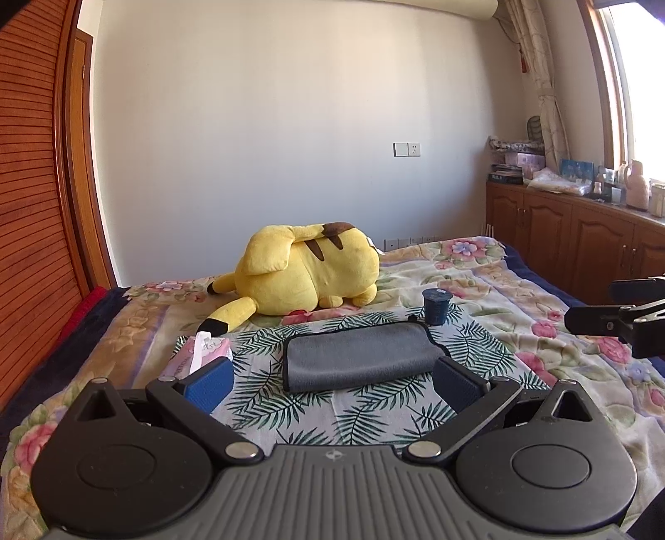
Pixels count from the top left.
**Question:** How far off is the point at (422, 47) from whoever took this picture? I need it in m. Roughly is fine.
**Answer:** 1.42

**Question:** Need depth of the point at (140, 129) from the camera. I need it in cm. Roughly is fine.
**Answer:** 135

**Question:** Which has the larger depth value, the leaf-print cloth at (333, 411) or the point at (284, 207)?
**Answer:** point at (284, 207)

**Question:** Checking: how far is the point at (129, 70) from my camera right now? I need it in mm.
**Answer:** 1174

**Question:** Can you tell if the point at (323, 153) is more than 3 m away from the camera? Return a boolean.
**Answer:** False

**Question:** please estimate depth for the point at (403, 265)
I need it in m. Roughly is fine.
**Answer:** 1.04

